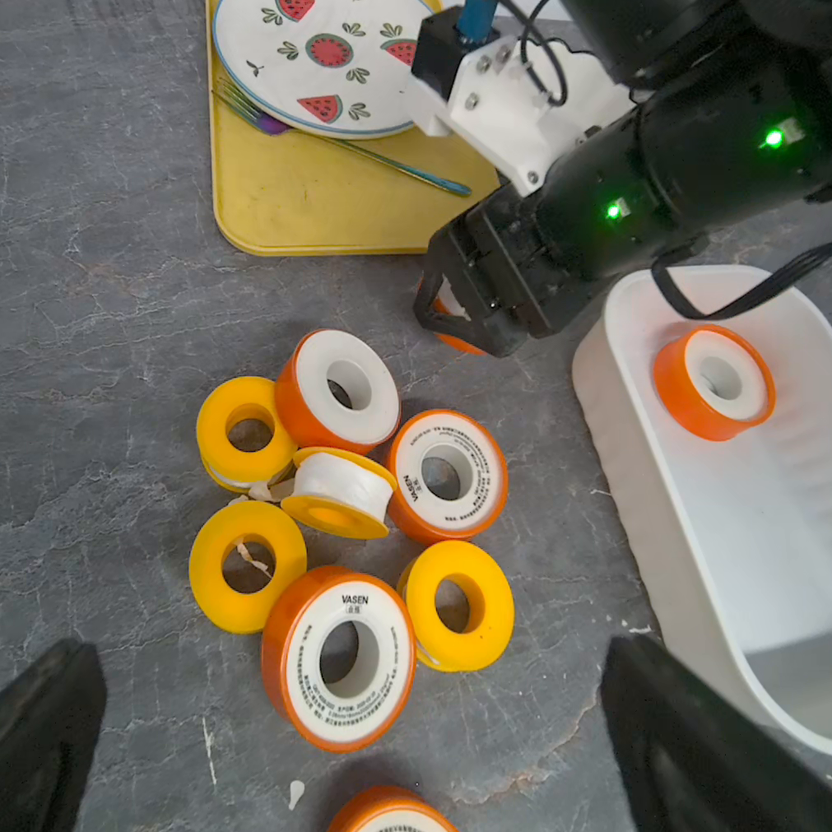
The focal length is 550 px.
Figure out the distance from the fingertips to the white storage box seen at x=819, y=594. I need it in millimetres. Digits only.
390
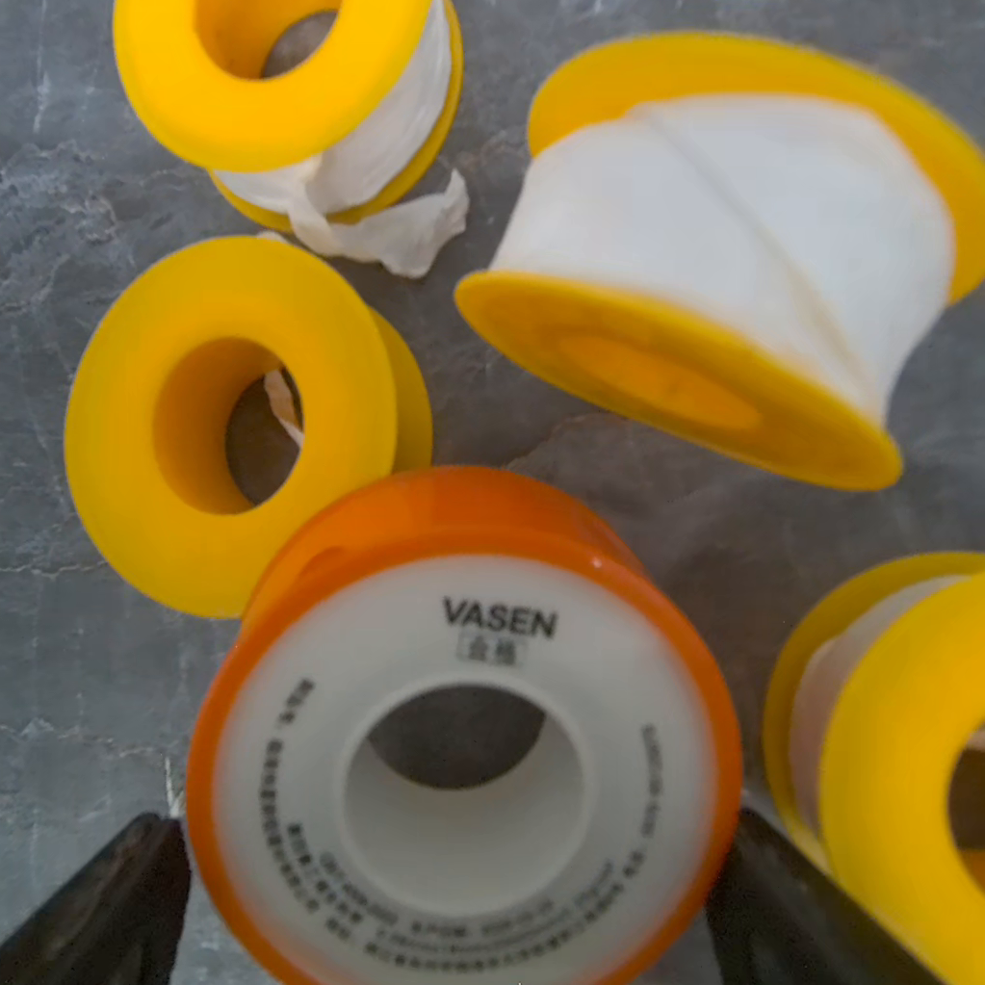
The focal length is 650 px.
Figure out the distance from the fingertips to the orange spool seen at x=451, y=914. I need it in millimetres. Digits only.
10
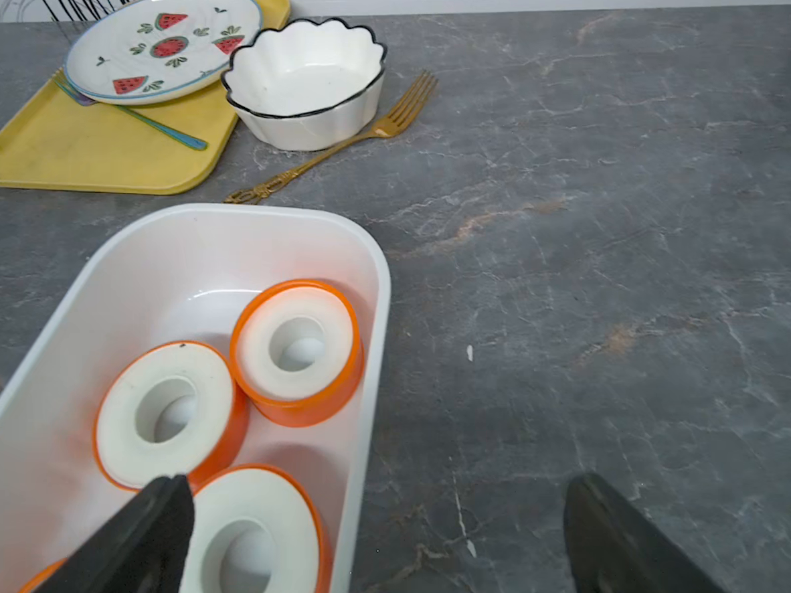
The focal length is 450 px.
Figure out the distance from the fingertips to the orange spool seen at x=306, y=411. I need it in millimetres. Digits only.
139
